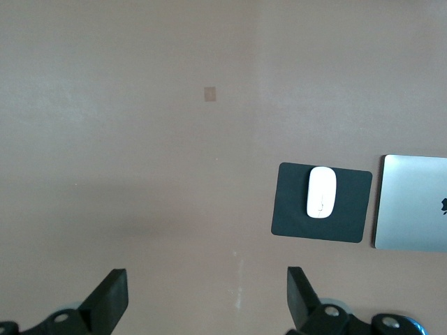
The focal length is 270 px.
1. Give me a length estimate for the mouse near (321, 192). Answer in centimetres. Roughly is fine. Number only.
11
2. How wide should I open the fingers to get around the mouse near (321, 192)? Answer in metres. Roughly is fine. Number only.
0.06
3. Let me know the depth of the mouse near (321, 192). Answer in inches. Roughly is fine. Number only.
22
